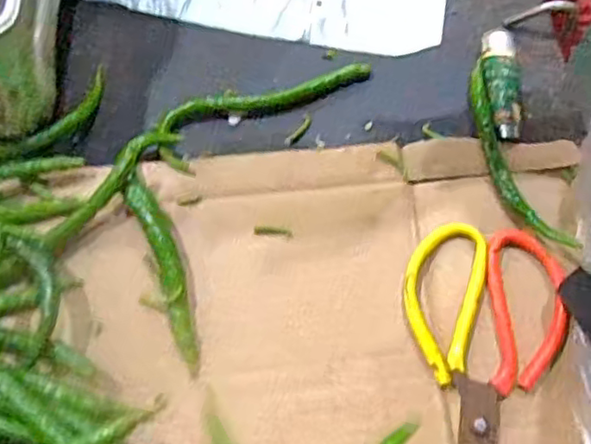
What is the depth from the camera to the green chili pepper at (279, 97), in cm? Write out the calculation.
Edge pixels: (155, 123), (369, 76)
True size across the view ≈ 17.3 cm
Size in pixels = √((369 − 155)² + (123 − 76)²) = 219 px
Focal length ≈ 640 px
Distance from the camera = focal length × true size / size in pixels = 640 × 17.3 / 219 = 50.6 cm
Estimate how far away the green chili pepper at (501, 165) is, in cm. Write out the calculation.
Edge pixels: (476, 60), (575, 248)
True size across the view ≈ 16.0 cm
Size in pixels = √((575 − 476)² + (248 − 60)²) = 212 px
Distance from the camera = focal length × true size / size in pixels = 640 × 16.0 / 212 = 48.3 cm
